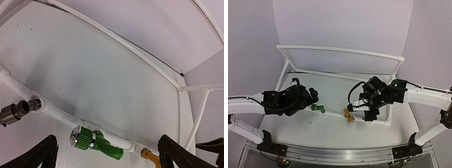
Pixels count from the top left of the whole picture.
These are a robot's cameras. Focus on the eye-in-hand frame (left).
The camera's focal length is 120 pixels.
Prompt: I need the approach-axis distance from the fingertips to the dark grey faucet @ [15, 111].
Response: About 3.7 cm.

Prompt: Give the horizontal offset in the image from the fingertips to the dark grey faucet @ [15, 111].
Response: Left: 13.3 cm.

